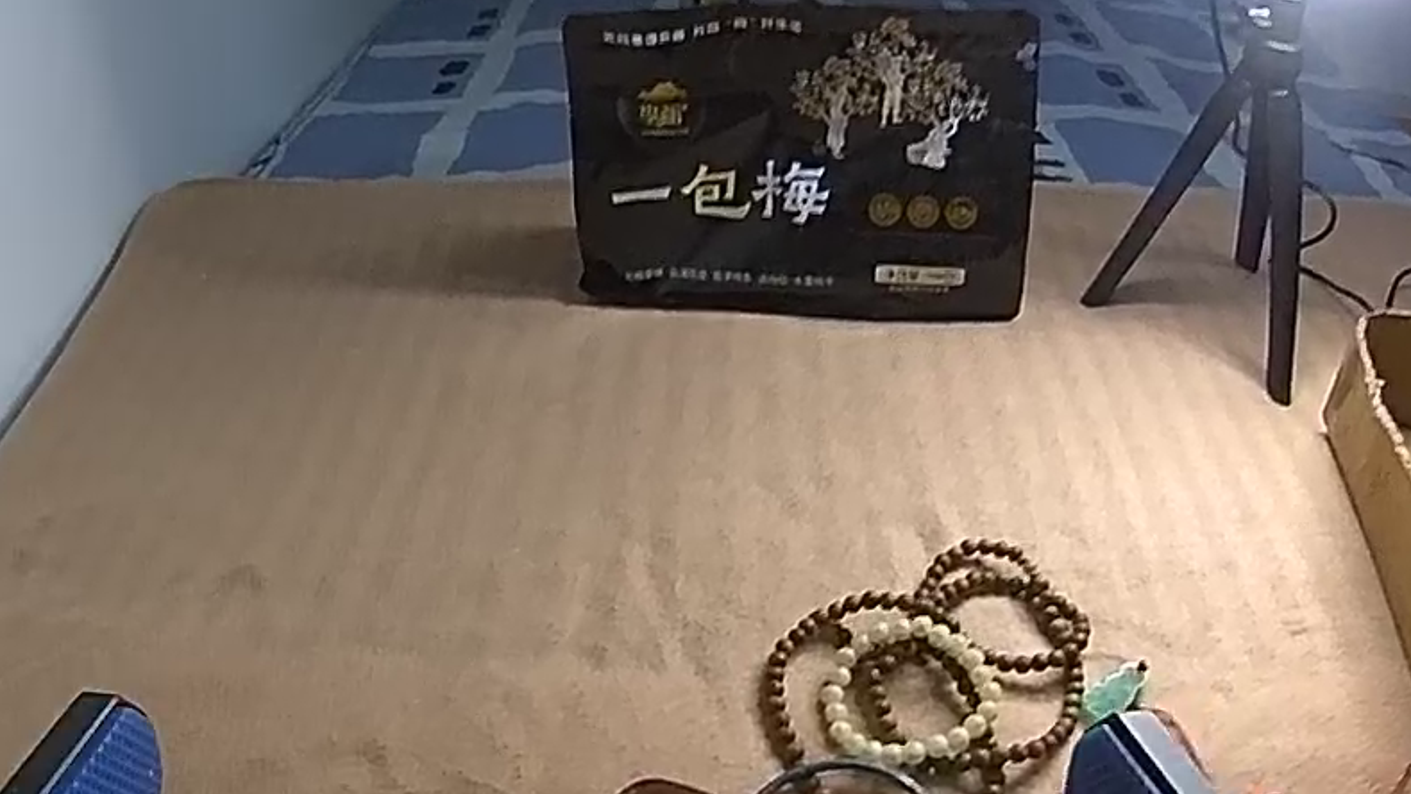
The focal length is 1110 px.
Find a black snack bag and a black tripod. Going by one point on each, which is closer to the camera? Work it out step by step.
Black snack bag: pixel (760, 154), depth ≈ 54.6 cm
Black tripod: pixel (1268, 81), depth ≈ 46.0 cm
Comparison: 46.0 < 54.6
Closer: black tripod
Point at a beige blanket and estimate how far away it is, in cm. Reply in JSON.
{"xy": [433, 549], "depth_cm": 44.2}
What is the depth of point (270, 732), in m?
0.37
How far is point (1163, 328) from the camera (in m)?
0.54
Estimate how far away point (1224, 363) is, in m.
0.52
